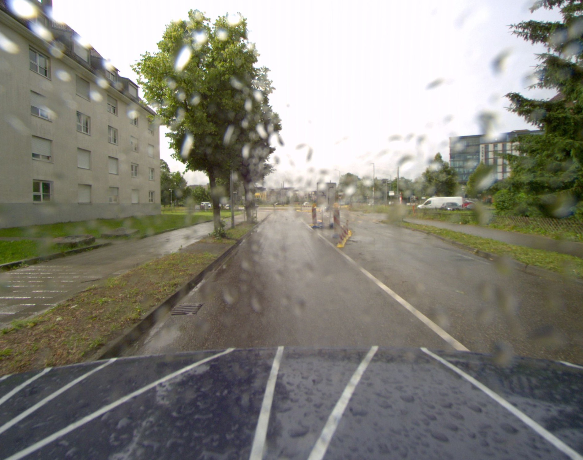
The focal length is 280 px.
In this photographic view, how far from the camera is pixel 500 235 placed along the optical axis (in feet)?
42.8

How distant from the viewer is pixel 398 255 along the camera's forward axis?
9.02 meters

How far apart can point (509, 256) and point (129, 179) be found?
29.4 m

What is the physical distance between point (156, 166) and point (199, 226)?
59.2ft

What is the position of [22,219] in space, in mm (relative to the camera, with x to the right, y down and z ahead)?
(-15614, -630, 15510)

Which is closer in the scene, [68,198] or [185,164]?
[185,164]

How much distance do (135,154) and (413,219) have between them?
2759 centimetres

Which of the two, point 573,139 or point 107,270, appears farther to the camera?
point 573,139

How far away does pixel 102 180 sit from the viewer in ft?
73.9

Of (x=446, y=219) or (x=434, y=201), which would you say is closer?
(x=446, y=219)

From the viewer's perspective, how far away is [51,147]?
17331 millimetres

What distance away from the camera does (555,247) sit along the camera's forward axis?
973cm

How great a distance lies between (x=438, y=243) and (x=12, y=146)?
22419 millimetres

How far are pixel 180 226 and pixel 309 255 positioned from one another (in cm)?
1076

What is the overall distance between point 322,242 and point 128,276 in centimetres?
748

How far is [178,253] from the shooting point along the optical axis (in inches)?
344

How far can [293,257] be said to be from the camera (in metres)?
8.71

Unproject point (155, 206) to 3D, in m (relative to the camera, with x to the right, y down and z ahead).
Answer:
(-16.29, -2.80, 32.37)

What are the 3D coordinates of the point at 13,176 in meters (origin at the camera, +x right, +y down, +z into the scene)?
(-15.62, -2.99, 14.83)

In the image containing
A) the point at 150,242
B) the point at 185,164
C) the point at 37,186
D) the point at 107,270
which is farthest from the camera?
the point at 37,186

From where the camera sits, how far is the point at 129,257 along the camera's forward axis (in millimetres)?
8167

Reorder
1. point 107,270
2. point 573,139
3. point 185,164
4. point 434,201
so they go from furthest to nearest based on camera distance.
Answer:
point 434,201 > point 573,139 > point 185,164 > point 107,270

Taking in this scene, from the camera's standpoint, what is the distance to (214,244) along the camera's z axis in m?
10.6
